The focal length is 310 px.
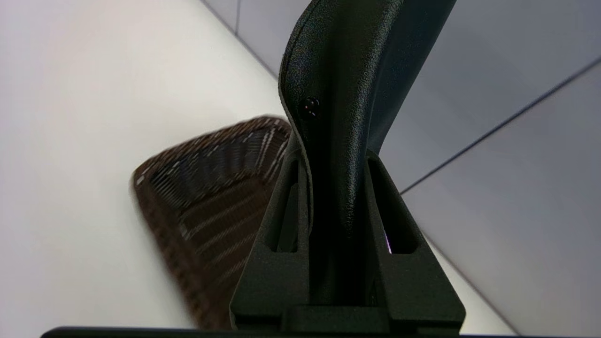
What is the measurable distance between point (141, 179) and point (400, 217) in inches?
13.78

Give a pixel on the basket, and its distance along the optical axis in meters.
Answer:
[206,197], 0.449 meters

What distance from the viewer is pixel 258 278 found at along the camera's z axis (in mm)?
74

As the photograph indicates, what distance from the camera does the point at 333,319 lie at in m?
0.063

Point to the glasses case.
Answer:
(347, 94)

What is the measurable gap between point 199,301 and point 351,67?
0.352 metres

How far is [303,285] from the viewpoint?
0.073 metres

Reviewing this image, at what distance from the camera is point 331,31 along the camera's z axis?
0.097m

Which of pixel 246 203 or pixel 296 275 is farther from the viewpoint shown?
pixel 246 203

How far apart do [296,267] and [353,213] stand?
0.032 meters

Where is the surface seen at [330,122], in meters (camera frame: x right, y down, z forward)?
(0.019, -0.019, 0.099)

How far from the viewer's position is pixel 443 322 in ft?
0.209

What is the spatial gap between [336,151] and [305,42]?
38 mm

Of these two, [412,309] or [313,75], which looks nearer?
[412,309]

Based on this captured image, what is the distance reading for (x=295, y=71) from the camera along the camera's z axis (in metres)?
0.101

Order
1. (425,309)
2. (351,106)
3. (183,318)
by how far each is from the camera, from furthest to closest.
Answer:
(183,318) > (351,106) > (425,309)

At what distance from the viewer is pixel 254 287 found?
72mm

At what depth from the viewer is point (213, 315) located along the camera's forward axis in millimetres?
369

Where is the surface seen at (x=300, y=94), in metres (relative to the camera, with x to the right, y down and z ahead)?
(0.009, -0.028, 0.102)
